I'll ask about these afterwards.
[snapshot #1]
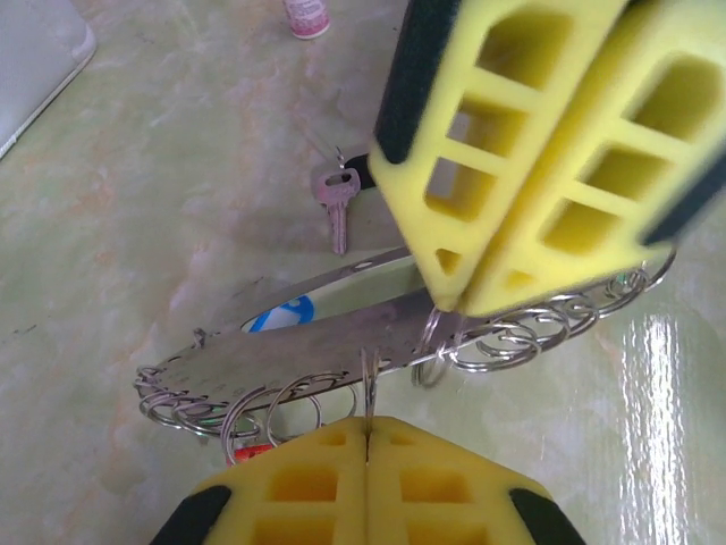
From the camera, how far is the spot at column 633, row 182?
Somewhere near 0.070 meters.

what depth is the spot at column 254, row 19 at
Depth: 0.345 meters.

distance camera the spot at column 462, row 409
Depth: 0.177 meters.

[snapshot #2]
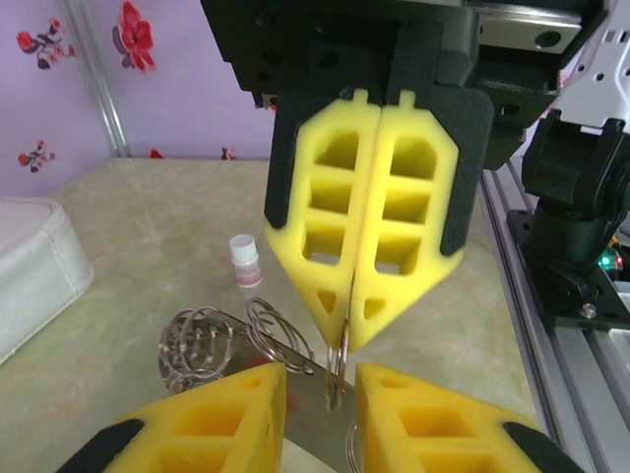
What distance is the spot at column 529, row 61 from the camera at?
Roughly 0.113 meters.

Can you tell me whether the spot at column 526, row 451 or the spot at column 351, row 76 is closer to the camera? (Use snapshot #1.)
The spot at column 526, row 451, I think.

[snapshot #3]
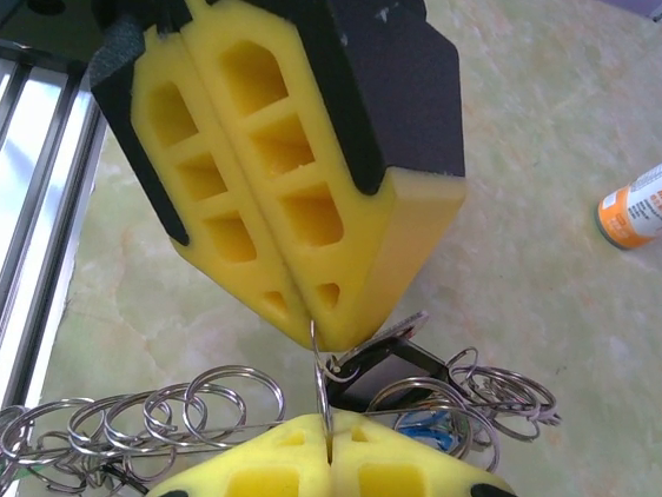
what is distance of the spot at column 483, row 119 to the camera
Depth: 0.430 meters.

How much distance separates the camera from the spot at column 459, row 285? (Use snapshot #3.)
Roughly 0.338 meters from the viewpoint.

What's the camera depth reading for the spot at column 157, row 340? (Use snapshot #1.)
About 0.214 meters from the camera.

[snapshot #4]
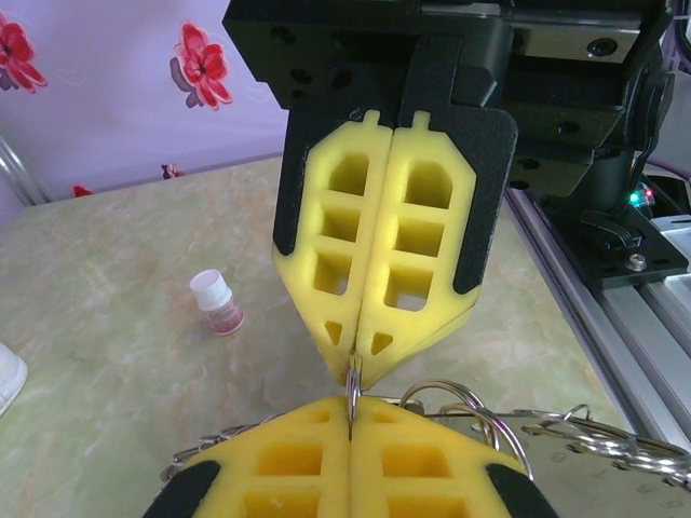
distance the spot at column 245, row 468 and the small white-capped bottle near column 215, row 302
Estimated: 0.285 meters.

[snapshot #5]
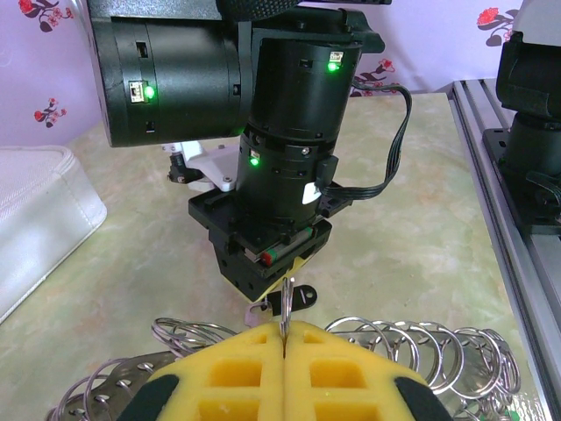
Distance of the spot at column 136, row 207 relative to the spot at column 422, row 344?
Straight line: 0.371 meters.

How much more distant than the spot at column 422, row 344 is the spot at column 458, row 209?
That's about 0.113 meters.

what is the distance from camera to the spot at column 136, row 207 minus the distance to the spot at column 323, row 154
Depth difference is 0.270 meters.

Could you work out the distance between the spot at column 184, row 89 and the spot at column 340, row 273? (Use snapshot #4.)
Roughly 0.633 meters in a straight line.

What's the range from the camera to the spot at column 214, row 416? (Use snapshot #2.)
About 0.072 meters.

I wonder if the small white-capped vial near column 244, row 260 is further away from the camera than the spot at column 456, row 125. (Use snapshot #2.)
Yes.

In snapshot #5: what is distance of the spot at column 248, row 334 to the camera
It's 0.081 meters away.

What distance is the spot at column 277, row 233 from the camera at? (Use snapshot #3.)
Roughly 0.079 meters.

